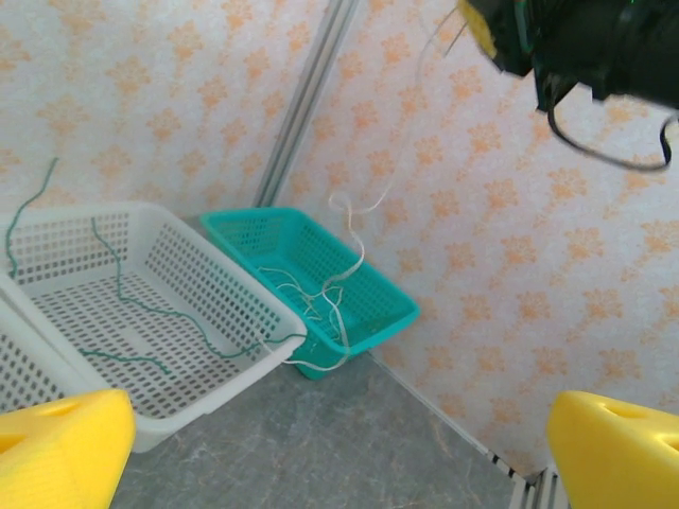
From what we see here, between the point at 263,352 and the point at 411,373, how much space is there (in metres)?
0.348

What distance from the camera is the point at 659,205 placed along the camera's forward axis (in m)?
0.564

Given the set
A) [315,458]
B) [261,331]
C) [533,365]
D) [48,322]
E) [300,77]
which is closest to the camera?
[48,322]

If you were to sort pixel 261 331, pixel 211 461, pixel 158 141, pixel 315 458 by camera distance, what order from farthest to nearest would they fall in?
pixel 158 141, pixel 261 331, pixel 315 458, pixel 211 461

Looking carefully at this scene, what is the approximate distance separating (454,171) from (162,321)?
20.35 inches

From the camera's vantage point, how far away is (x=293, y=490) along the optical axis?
1.558 feet

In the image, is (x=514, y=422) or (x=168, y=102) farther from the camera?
(x=514, y=422)

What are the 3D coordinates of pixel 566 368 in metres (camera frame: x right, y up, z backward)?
(0.367, -0.179, -0.657)

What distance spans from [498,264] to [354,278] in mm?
261

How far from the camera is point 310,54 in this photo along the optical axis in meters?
0.770

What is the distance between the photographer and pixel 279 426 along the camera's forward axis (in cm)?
53.9

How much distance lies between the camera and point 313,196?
862 mm

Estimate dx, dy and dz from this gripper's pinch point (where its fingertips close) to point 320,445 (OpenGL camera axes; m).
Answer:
(-0.019, -0.213, -0.448)

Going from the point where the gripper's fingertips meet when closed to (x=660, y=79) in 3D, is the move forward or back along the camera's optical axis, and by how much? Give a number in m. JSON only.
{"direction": "forward", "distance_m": 0.125}

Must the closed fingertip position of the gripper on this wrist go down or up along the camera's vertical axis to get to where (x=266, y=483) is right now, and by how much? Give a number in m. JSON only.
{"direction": "down", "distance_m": 0.223}

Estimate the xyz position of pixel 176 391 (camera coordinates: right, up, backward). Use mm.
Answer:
(-193, -167, -509)

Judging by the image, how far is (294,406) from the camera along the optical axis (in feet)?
1.891

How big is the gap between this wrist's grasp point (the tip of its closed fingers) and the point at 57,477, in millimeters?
54

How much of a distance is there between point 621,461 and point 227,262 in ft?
1.874

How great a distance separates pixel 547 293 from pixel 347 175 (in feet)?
1.344

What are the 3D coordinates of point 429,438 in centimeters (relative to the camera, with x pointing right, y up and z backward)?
(14.5, -28.0, -63.6)

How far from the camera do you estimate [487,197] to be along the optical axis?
26.78 inches

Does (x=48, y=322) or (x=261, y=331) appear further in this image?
(x=261, y=331)

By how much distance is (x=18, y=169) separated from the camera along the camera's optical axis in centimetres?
50.6

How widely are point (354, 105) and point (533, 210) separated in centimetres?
36.6

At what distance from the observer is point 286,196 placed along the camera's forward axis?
0.899 metres

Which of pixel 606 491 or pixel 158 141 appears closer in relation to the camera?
pixel 606 491
